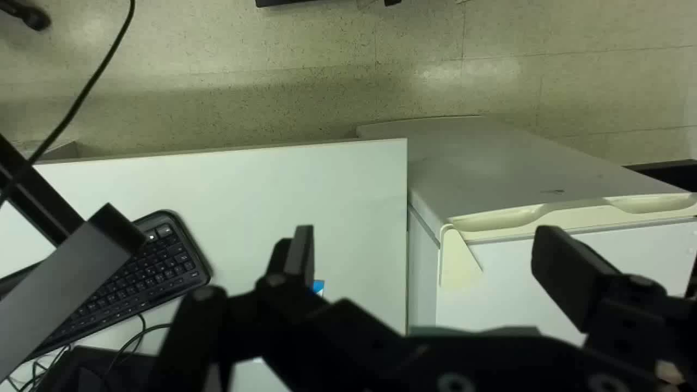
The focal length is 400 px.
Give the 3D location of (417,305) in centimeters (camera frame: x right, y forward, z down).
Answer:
(13.8, 82.5, 22.2)

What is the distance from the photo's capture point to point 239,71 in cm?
147.1

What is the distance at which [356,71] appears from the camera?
4.967ft

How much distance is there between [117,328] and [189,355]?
879mm

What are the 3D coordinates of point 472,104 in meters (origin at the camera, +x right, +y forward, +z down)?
(0.490, 1.605, -0.373)

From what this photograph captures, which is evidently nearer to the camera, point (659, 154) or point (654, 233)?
point (654, 233)

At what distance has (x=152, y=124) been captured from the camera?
4.900 feet

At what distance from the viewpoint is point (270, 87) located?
1.500m

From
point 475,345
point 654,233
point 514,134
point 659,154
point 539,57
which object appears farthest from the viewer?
point 659,154

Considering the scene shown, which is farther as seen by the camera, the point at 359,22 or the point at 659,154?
the point at 659,154

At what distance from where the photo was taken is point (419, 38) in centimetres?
150.1

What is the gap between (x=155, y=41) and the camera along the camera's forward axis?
4.623 feet

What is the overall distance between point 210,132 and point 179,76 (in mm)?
221

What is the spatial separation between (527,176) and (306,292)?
0.839m

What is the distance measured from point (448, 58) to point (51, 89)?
1.461 meters

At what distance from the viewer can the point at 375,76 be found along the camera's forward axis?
1.529 meters

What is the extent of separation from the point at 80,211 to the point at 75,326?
240mm

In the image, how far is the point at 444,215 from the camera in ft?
2.274

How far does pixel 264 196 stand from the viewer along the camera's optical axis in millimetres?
761

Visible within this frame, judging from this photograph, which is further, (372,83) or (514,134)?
(372,83)

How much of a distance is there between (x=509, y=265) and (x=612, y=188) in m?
0.266

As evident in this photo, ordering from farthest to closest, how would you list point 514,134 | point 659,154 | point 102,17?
1. point 659,154
2. point 102,17
3. point 514,134

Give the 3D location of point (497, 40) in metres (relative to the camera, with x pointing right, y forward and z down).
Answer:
(0.565, 1.536, -0.604)
